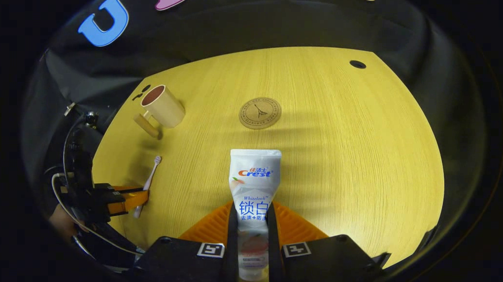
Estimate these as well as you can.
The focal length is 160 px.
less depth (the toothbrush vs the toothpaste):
The toothpaste.
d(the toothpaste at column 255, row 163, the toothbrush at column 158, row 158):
30.0 cm.
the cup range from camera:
31.1 cm.
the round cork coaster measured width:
9.5 cm.
